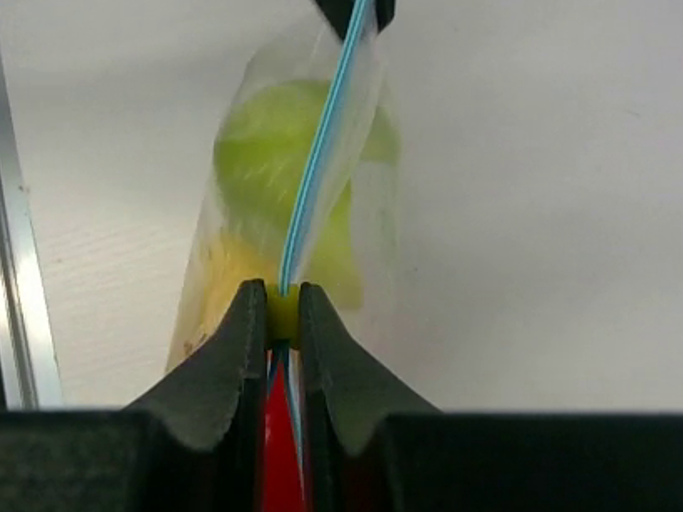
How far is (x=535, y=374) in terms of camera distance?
1.277 feet

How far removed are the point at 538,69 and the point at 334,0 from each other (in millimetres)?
316

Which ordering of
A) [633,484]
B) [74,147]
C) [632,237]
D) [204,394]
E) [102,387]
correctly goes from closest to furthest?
[633,484] → [204,394] → [102,387] → [74,147] → [632,237]

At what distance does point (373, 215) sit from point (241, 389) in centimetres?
29.5

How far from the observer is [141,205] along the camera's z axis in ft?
1.260

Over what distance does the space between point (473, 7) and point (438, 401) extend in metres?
0.265

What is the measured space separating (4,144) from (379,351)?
25.9 cm

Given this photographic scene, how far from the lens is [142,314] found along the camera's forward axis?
0.369 m

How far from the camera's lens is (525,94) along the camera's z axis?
0.436 m

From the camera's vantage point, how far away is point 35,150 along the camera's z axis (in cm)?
38.4

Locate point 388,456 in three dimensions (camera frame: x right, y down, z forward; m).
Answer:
(0.003, 0.012, 0.041)

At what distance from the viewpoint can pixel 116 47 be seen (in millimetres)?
408

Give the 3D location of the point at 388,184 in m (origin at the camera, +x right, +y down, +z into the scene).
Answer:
(0.027, -0.043, 0.391)

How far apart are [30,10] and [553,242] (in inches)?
14.49

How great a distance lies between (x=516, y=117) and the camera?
1.412ft

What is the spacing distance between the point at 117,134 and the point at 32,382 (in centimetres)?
15.5

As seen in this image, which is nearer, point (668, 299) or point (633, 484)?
point (633, 484)

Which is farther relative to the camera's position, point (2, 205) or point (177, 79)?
point (177, 79)

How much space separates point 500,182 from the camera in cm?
41.7

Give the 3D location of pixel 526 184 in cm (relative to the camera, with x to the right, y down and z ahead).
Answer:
(11.6, -4.6, 41.9)

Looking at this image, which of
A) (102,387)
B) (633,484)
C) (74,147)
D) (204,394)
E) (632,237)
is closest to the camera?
(633,484)

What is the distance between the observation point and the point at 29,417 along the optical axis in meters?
0.034
